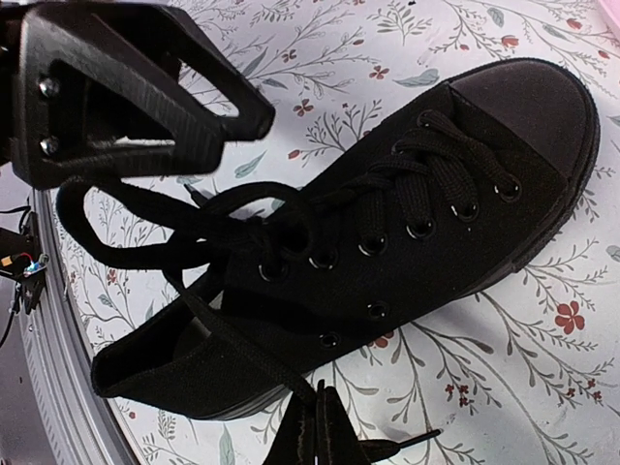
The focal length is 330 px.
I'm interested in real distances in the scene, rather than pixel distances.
The segment joining the spot at x=474, y=292 and the spot at x=568, y=88 has a length of 9 cm.
The spot at x=425, y=294 sits 10 cm from the camera.
Depth-wise, of the spot at x=474, y=292 and the spot at x=58, y=79, the nearer is the spot at x=58, y=79.
